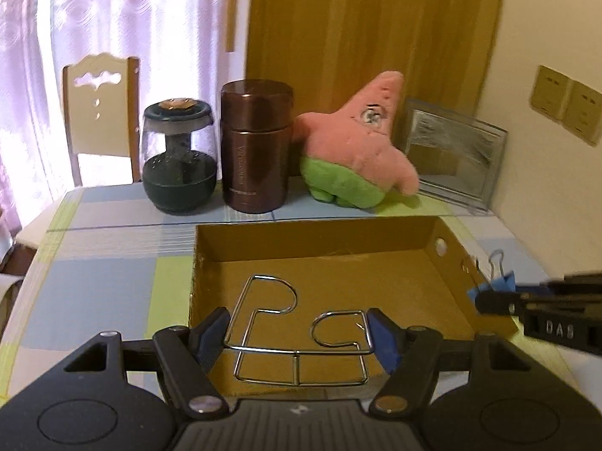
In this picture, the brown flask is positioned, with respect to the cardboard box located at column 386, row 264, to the left.
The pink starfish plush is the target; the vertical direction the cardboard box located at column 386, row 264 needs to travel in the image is up.
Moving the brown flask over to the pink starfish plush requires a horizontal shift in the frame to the right.
